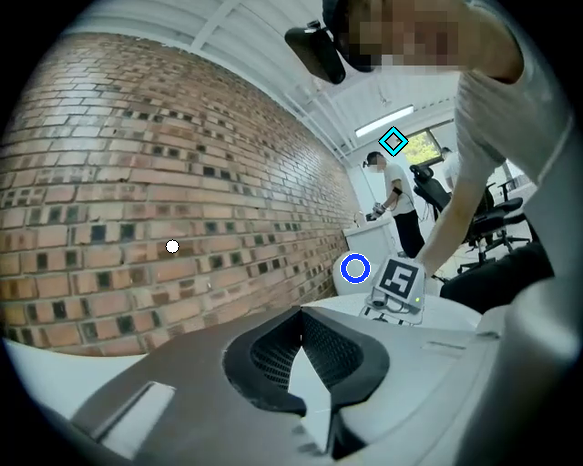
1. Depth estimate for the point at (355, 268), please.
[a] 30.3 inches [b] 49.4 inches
a
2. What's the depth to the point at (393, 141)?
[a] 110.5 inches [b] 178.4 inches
a
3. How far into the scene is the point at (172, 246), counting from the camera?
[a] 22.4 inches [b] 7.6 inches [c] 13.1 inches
c
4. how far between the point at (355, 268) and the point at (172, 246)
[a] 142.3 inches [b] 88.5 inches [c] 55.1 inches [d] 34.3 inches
d
